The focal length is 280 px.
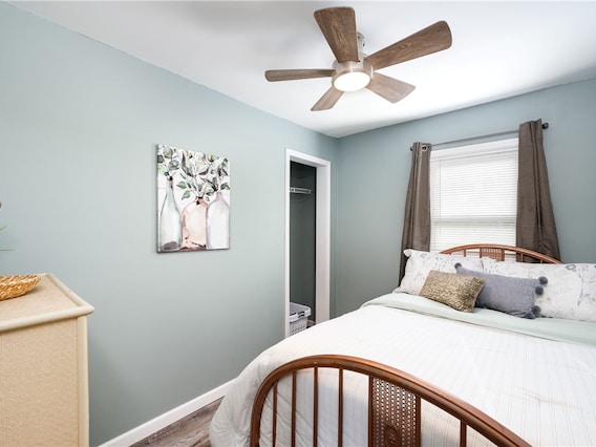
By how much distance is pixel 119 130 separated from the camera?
1.75 metres

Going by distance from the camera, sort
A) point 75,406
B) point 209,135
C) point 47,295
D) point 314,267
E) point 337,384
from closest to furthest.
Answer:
point 75,406
point 47,295
point 337,384
point 209,135
point 314,267

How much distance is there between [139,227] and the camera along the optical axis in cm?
184

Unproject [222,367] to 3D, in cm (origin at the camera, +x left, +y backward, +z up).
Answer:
(64, -236, -122)

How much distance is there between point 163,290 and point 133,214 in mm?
565

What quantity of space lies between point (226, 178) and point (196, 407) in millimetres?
1807

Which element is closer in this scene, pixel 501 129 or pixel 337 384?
pixel 337 384

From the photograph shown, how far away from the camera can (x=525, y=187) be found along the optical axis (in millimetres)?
2433

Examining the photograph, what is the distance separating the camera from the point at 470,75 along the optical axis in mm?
2157

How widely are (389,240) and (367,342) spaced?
6.33 feet

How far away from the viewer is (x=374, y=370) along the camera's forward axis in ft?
3.19

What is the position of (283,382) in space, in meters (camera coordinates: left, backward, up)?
(0.07, -1.29, -0.73)

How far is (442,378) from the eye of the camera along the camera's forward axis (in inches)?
45.4

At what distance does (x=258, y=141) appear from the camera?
8.72 ft

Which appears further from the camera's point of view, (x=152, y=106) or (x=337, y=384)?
(x=152, y=106)

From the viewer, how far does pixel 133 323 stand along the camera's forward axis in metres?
1.81

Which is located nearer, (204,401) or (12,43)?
(12,43)

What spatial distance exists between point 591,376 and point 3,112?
116 inches

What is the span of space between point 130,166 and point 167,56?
30.3 inches

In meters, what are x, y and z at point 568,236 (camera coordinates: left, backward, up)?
(-2.15, -2.33, -0.10)

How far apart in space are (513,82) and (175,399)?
353 cm

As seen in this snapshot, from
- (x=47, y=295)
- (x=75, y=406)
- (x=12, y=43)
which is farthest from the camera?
(x=12, y=43)

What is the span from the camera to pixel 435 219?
299 centimetres
